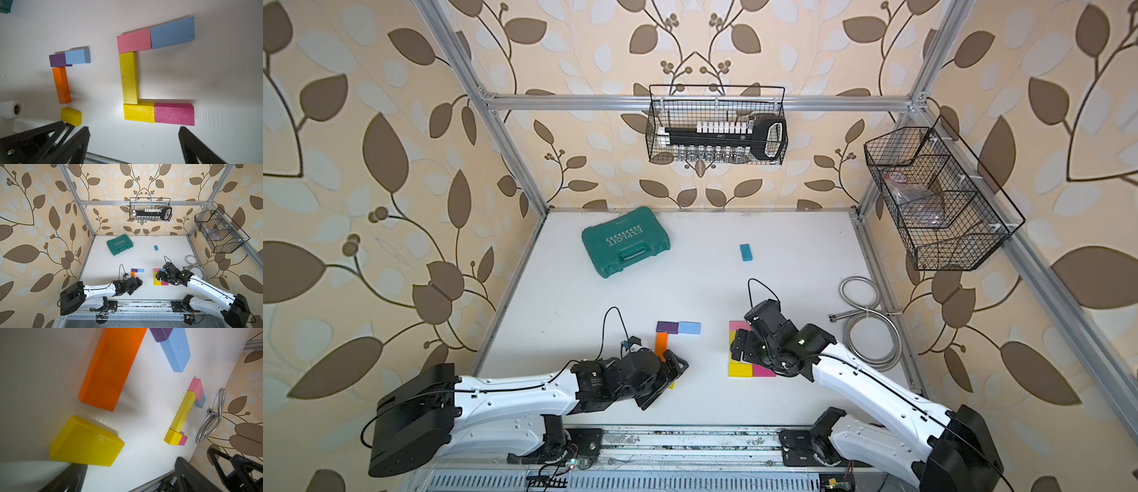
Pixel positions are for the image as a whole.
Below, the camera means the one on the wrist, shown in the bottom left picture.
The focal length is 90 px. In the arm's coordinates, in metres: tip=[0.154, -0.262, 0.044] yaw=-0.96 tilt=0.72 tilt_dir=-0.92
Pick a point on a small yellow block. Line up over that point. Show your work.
Small yellow block: pixel (85, 441)
Going straight down, the gripper lands at: (122, 451)
Offset right in the image ~ -0.034 m
Offset up in the image ~ 0.032 m
Image right, in the arm's axes = (cos(yaw), sin(yaw)) = (cos(-0.96), sin(-0.96)) = (0.574, -0.819)
Image up, in the arm's axes = (-sin(yaw), cos(yaw)) = (0.819, 0.574)
Move = offset right * image right + offset up * image up = -0.034 * (0.574, -0.819) + 0.032 * (0.819, 0.574) = (0.007, 0.046) m
Target = tip + move = (0.154, -0.262) + (0.007, 0.046) = (0.161, -0.216) m
Distance to move = sqrt(0.007**2 + 0.046**2) = 0.047 m
Already lined up (within 0.02 m)? 0.047 >= 0.02, so no
